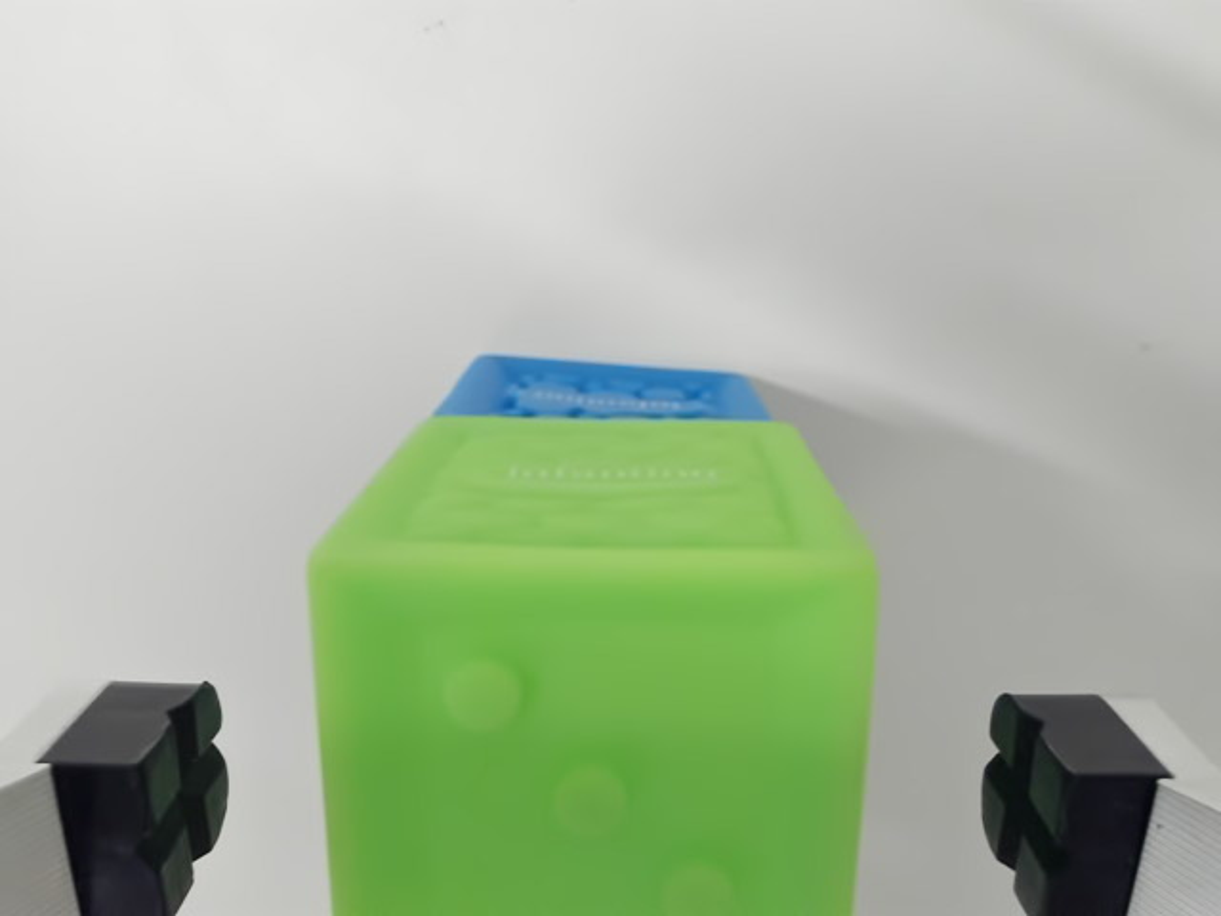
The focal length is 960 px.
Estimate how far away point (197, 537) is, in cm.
19.8
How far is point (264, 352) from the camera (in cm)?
18.7
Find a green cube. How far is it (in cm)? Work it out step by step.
Pixel: (596, 630)
Edges: (317, 666), (870, 666)
Size in the image = 870 - 317 = 553 px
True size: about 5.2 cm
Distance = focal length * true size / size in the image = 960 * 5.2 / 553 = 9.0 cm
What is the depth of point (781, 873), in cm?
9.7
